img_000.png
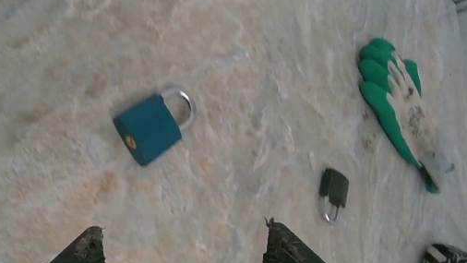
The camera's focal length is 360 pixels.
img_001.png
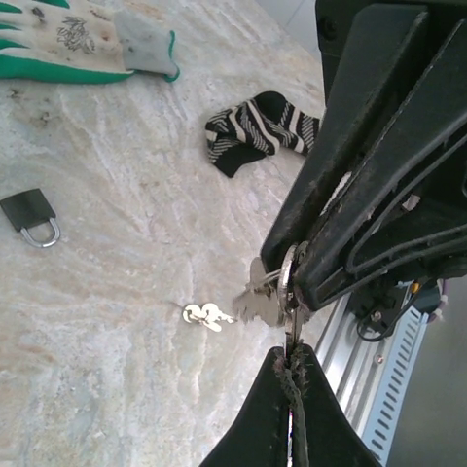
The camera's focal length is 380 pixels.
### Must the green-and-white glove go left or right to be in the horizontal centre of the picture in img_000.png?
left

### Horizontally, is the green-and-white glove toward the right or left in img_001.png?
left

